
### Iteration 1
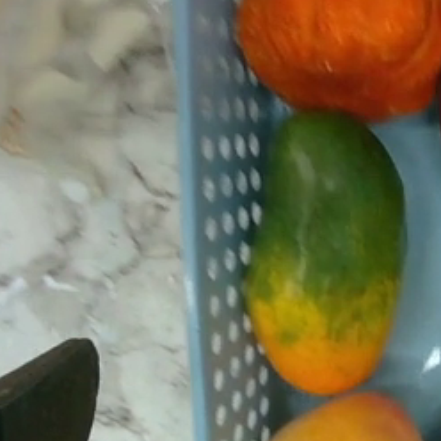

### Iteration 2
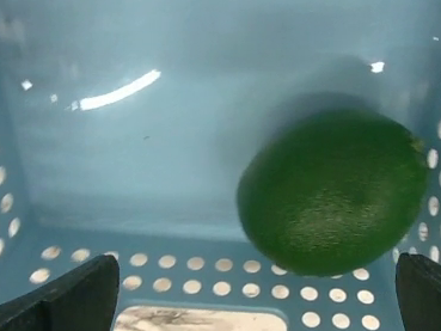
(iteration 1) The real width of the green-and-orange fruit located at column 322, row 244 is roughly 60 mm.
